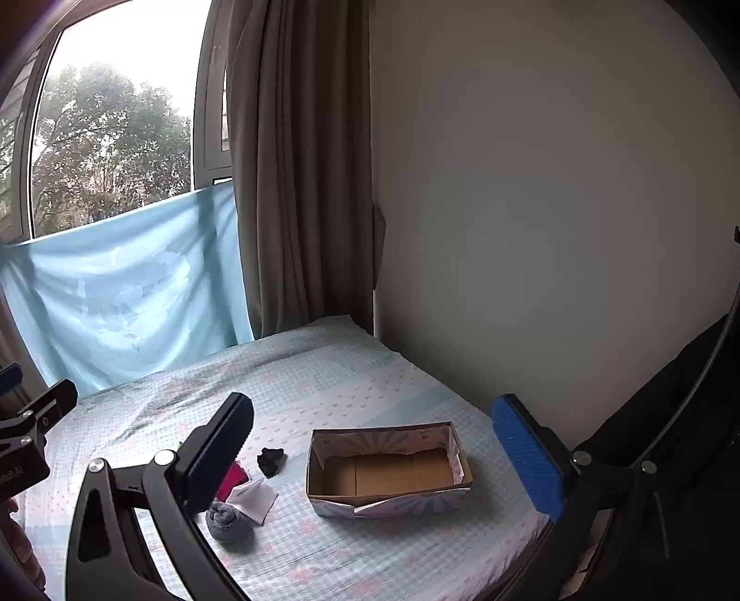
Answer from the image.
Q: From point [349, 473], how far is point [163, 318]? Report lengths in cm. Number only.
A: 98.7
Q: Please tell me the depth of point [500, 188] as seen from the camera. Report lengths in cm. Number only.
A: 65.2
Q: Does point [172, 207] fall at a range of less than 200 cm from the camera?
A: yes
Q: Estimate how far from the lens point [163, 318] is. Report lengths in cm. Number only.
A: 97.6
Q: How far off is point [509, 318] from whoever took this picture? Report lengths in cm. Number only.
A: 74.4
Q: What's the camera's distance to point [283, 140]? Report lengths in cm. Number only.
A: 82.6
